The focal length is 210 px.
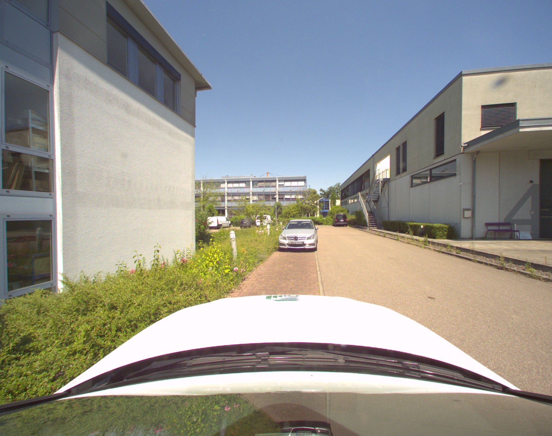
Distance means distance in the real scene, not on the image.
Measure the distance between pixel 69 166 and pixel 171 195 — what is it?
12.6 feet

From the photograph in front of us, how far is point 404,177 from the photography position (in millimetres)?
18448

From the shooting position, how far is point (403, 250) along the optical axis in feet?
31.1

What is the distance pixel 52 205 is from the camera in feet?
17.3

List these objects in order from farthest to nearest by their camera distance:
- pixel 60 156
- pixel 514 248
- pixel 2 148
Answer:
pixel 514 248
pixel 60 156
pixel 2 148

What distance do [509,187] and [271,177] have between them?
4082 cm

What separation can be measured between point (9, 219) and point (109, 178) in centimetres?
240

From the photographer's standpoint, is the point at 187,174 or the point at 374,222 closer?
the point at 187,174

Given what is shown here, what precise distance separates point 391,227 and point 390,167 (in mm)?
7048

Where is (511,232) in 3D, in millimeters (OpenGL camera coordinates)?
(12407, -808, -11067)

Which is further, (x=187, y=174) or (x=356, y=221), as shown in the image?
(x=356, y=221)

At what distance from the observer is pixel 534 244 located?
360 inches

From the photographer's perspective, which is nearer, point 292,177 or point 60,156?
point 60,156

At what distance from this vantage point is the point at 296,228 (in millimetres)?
11631

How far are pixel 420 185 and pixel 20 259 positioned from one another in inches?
807

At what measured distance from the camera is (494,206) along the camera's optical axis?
11.2 meters

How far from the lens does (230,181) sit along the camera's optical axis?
156 ft

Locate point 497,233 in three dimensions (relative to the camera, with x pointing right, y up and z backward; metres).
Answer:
(11.81, -0.89, -11.20)

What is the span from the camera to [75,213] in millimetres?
5589

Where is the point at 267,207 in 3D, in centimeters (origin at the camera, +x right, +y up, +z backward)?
(-246, 178, -3995)

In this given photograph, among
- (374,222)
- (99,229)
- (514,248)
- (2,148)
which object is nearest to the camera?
(2,148)

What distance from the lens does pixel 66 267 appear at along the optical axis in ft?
17.7

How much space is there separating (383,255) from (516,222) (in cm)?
907
